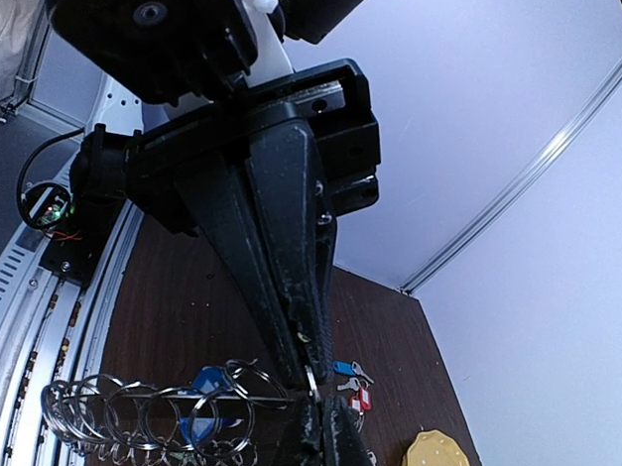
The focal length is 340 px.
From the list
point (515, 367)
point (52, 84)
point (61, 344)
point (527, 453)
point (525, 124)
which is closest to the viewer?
point (61, 344)

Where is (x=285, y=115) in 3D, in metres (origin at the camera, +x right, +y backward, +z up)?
(-0.008, -0.104, 0.038)

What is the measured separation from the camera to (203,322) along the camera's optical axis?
420 millimetres

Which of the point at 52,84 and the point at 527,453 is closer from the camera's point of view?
the point at 52,84

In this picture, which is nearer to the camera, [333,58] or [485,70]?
[333,58]

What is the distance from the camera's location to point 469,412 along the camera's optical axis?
61.8cm

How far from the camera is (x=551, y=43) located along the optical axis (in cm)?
49.8

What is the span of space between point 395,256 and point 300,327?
782mm

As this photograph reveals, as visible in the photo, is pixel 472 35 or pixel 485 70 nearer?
pixel 472 35

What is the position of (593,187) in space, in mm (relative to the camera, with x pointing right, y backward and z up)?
(632, -564, 99)

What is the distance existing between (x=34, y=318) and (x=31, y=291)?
0.034 meters

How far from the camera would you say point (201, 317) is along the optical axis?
1.393ft

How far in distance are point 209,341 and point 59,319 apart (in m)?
0.191

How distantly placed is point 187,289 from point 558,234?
2.445ft

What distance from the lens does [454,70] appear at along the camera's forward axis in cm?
53.7

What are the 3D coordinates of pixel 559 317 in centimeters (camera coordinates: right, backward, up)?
(50.9, -54.5, -17.6)

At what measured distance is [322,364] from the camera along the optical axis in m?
0.092

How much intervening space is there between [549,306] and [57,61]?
1.051 m

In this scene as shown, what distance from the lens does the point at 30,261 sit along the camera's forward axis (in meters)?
0.298

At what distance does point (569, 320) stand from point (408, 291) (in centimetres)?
46.5

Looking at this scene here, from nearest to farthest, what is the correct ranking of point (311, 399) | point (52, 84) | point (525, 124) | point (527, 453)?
1. point (311, 399)
2. point (52, 84)
3. point (527, 453)
4. point (525, 124)

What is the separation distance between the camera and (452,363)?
2.337 feet

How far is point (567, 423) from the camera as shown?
435mm
